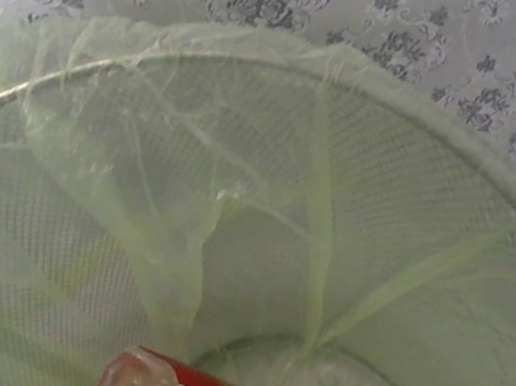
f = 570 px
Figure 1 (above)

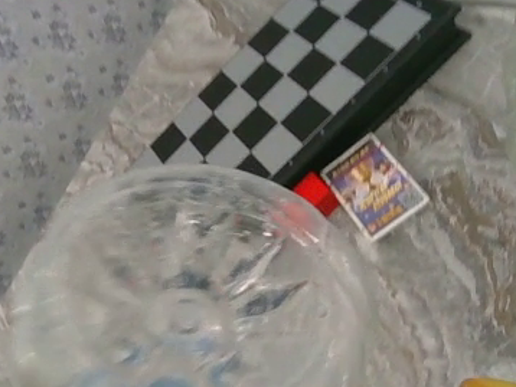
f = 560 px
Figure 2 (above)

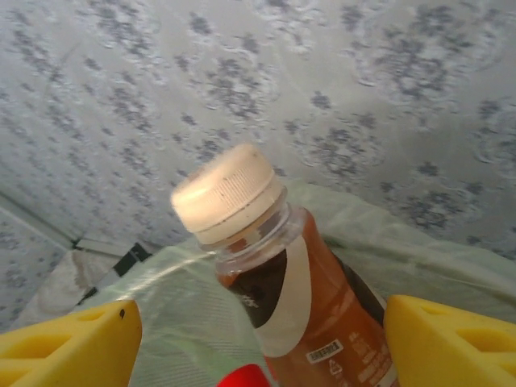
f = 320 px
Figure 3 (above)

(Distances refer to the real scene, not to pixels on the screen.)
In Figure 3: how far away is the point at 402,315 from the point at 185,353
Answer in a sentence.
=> The real-world distance between the point at 185,353 and the point at 402,315 is approximately 0.13 m.
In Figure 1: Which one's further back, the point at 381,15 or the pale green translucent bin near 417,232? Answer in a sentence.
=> Looking at the point at 381,15 and the pale green translucent bin near 417,232, the one further back is the point at 381,15.
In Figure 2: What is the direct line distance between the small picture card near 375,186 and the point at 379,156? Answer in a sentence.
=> The segment joining the small picture card near 375,186 and the point at 379,156 has a length of 0.03 m.
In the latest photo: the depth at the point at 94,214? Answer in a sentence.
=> As far as I can tell, the point at 94,214 is 0.56 m from the camera.
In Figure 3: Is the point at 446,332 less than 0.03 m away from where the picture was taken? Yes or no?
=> No
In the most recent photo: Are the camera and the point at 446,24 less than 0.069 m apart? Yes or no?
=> No
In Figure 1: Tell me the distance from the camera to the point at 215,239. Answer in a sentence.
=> The distance between the lens and the point at 215,239 is 0.27 m.
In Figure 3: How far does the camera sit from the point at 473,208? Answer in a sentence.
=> The photo places the point at 473,208 at a depth of 0.22 m.
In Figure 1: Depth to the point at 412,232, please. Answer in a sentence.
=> The z-distance from the camera to the point at 412,232 is 0.20 m.
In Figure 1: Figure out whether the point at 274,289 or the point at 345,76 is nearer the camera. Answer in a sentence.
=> The point at 345,76 and the point at 274,289 differ in depth, and the closer of them is the point at 345,76.
